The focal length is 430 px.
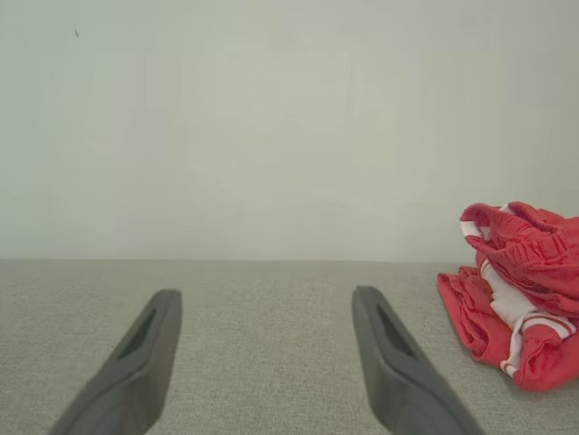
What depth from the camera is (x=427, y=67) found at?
56.6cm

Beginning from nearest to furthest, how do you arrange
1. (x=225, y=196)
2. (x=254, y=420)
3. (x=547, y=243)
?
(x=254, y=420)
(x=547, y=243)
(x=225, y=196)

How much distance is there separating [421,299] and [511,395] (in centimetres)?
12.8

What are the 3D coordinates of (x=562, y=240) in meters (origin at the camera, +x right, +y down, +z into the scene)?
(0.179, 0.015, 0.282)

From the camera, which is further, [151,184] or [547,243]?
[151,184]

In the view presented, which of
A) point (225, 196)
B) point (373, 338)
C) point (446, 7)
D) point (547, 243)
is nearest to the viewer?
point (373, 338)

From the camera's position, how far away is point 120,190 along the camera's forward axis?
0.634 meters

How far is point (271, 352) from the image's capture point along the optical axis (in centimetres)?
29.6

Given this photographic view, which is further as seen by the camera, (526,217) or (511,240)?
(526,217)

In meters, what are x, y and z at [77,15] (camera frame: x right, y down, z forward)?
(-0.265, -0.251, 0.573)

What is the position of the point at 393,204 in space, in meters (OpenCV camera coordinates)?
(0.146, -0.017, 0.614)

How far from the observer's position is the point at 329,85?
1.899ft

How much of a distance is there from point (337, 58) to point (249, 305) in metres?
0.353

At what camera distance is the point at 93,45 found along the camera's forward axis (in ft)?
1.909

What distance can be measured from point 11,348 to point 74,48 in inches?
16.91

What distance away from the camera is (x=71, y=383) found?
26.0 centimetres

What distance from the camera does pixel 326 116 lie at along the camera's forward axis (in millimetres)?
589

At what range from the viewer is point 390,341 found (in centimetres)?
9.0

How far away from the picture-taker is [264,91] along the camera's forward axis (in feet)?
1.919

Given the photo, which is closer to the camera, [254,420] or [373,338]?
[373,338]

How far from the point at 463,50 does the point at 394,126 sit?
11.5 centimetres

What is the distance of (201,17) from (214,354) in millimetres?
438

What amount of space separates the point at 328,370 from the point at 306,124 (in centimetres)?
38.6
